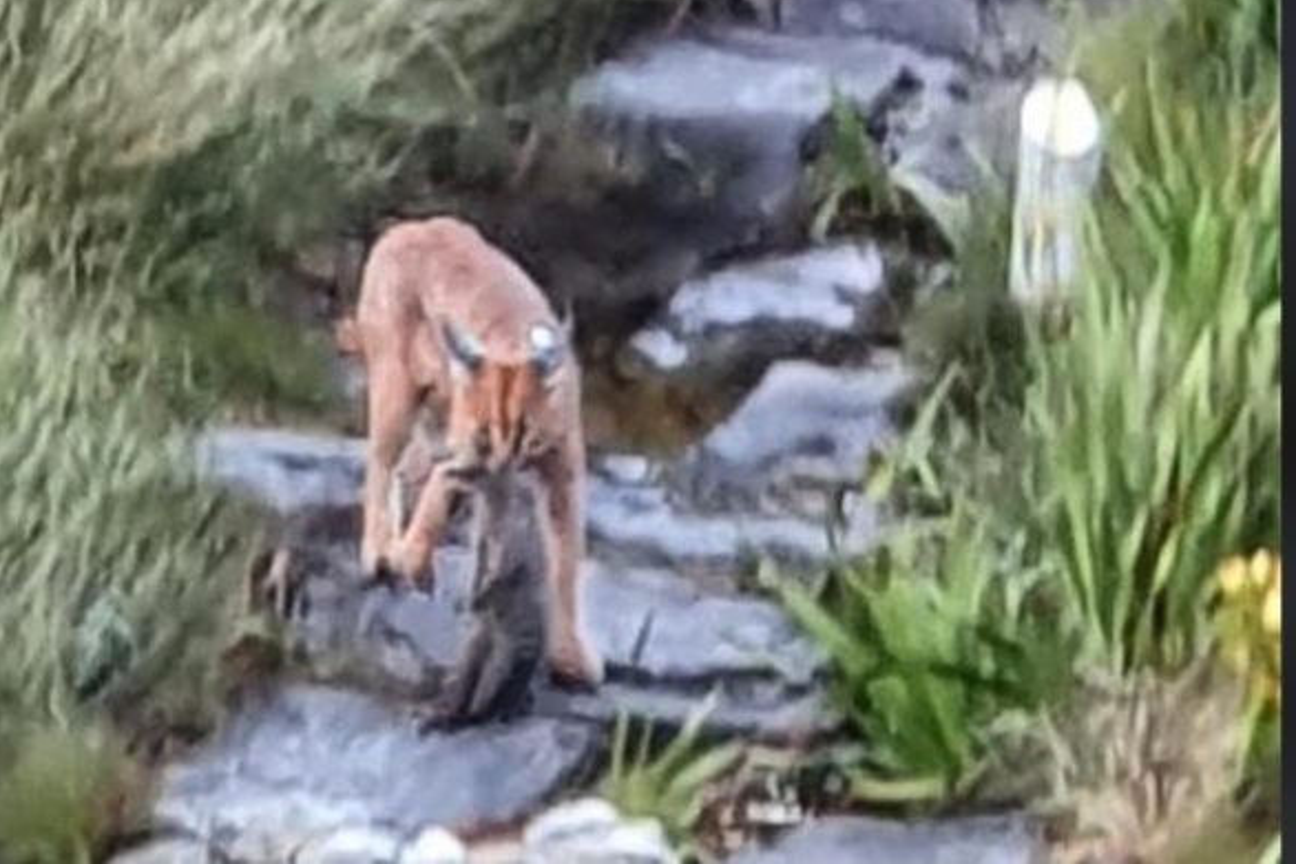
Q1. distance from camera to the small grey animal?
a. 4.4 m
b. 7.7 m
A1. a. 4.4 m

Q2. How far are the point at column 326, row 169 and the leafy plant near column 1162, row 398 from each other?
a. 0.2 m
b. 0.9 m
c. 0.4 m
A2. b. 0.9 m

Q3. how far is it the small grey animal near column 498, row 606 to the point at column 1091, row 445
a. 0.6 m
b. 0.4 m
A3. a. 0.6 m

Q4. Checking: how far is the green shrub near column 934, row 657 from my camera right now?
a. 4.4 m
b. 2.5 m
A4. a. 4.4 m

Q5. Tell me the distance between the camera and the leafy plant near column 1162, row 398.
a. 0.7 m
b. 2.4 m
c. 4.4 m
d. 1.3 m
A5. c. 4.4 m

